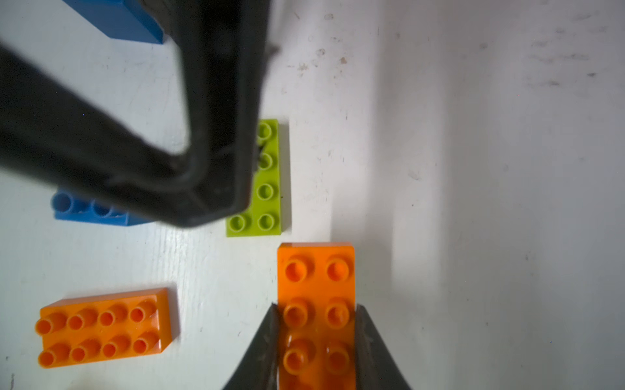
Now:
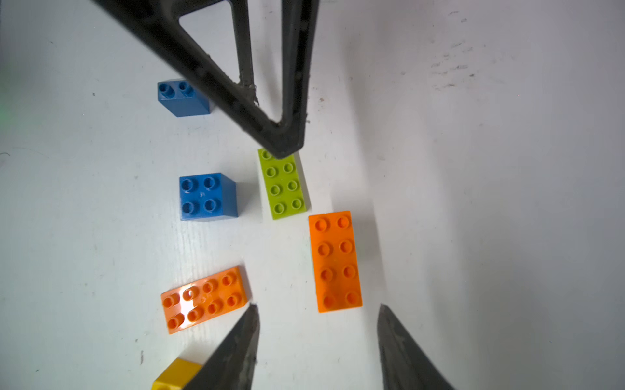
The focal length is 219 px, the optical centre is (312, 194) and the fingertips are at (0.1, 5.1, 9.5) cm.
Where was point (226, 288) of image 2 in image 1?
[135, 325]
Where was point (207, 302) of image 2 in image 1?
[104, 338]
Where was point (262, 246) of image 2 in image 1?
[205, 268]
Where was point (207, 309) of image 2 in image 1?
[102, 349]
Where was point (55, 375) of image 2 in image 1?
out of view
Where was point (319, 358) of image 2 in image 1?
out of view
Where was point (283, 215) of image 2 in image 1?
[243, 234]
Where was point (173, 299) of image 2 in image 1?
[52, 323]
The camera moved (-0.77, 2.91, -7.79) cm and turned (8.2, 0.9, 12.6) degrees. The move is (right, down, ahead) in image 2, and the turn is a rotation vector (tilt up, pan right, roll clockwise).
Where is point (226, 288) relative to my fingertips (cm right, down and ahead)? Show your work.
Same point in image 1: (135, 325)
Lens distortion: small
Corrected for the turn = (135, 325) rotated by (-8.2, -0.9, -12.6) degrees = (148, 417)
Parallax in y = 417 - 288 = 129 px
Pixels from centre = 417 - 194 = 223 px
Depth = (focal length · move down - pixels from centre · move ahead) / parallax = (219 · 2.91 - 223 · (-7.79)) / 129 = (637.29 - (-1737.17)) / 129 = 2374.46 / 129 = 18.4 cm
Right of the camera ≈ -7.3 cm
Down from the camera ≈ 7.4 cm
From the fingertips = (right, down, depth) - fingertips = (-7.3, 7.4, 18.4) - (0.1, 5.1, 9.5) = (-7.4, 2.3, 8.9) cm
Between the fingers? no
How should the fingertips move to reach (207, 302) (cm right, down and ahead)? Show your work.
Same point in image 1: (104, 338)
Lens distortion: small
Corrected for the turn = (104, 338) rotated by (-8.2, -0.9, -12.6) degrees = (114, 442)
Parallax in y = 442 - 302 = 140 px
Pixels from centre = 442 - 194 = 248 px
Depth = (focal length · move down - pixels from centre · move ahead) / parallax = (219 · 2.91 - 248 · (-7.79)) / 140 = (637.29 - (-1931.92)) / 140 = 2569.21 / 140 = 18.4 cm
Right of the camera ≈ -8.9 cm
Down from the camera ≈ 8.5 cm
From the fingertips = (right, down, depth) - fingertips = (-8.9, 8.5, 18.4) - (0.1, 5.1, 9.5) = (-9.0, 3.4, 8.9) cm
Between the fingers? no
